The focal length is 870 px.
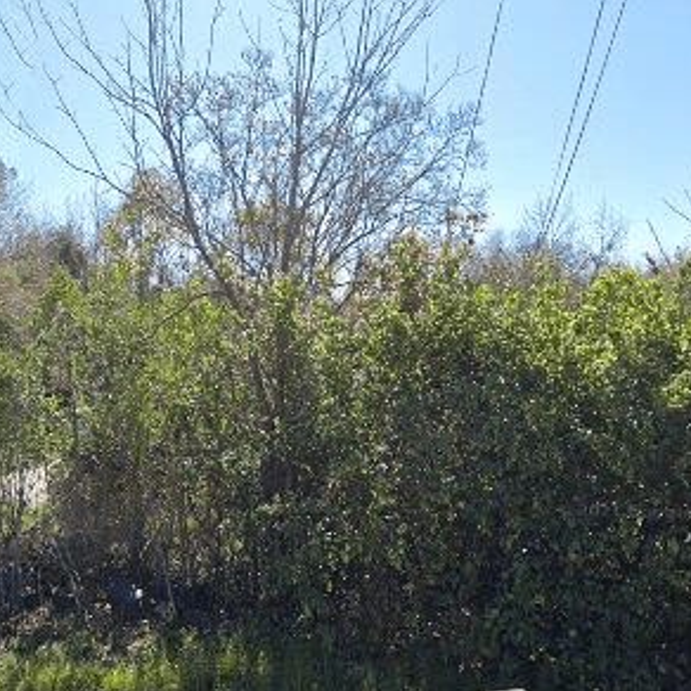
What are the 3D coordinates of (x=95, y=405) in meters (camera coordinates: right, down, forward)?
(-1.65, 0.40, 5.60)

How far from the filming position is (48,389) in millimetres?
5736

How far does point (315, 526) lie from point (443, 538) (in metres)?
0.72

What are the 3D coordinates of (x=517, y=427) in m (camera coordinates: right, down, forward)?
(0.85, 0.41, 4.41)

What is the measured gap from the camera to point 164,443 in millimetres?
5506

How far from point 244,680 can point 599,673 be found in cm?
181

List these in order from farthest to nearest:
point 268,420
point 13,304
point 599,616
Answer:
point 13,304 > point 268,420 > point 599,616

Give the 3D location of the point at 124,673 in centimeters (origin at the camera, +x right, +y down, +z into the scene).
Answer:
(-123, 181, 468)

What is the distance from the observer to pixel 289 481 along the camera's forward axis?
5.17 m

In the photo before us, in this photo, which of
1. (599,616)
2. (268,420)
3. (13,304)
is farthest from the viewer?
(13,304)

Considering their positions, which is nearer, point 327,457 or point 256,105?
point 327,457

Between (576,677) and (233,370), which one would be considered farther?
(233,370)

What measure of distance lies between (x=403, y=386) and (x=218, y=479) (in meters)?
1.38

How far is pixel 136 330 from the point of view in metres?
5.57

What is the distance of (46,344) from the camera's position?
18.8ft

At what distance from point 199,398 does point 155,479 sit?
26.1 inches

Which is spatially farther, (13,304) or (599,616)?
(13,304)

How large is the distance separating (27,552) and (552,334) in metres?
3.90

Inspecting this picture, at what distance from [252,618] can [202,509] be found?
29.0 inches

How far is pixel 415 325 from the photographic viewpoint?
480cm

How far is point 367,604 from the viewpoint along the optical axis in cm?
481

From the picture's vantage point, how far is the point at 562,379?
14.7 ft

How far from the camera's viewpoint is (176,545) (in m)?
5.65
